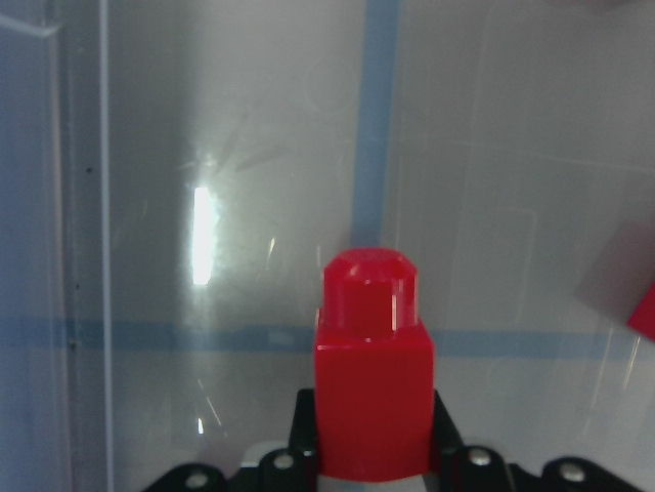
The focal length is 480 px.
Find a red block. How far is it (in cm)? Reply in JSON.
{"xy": [374, 351], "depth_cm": 13.1}
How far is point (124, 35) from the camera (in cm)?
14.4
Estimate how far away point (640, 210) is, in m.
0.174
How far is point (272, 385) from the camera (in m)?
0.186
